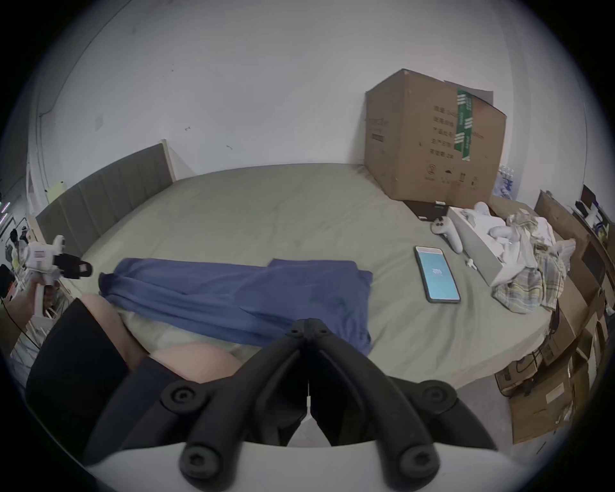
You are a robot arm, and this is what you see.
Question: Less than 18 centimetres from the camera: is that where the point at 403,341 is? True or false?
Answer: False

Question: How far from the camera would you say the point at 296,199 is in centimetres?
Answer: Roughly 62.9 centimetres

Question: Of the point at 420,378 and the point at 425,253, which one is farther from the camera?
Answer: The point at 425,253

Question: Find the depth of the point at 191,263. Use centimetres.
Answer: Roughly 37.0 centimetres

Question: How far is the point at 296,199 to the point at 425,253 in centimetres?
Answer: Roughly 44.8 centimetres

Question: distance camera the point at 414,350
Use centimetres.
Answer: Roughly 21.2 centimetres

